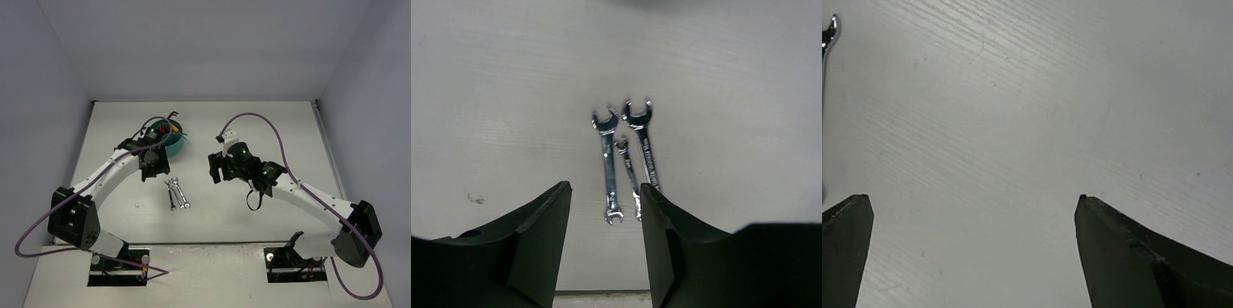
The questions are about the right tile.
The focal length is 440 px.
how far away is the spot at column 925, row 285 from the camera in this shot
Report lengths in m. 0.30 meters.
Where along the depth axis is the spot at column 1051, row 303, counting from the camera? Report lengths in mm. Estimated at 298 millimeters.
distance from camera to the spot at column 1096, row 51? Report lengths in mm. The depth is 305 millimeters.
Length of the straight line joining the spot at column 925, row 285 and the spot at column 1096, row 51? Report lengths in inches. The distance is about 8 inches.
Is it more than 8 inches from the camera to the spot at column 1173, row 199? Yes
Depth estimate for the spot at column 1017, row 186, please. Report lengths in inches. Roughly 12 inches from the viewpoint.
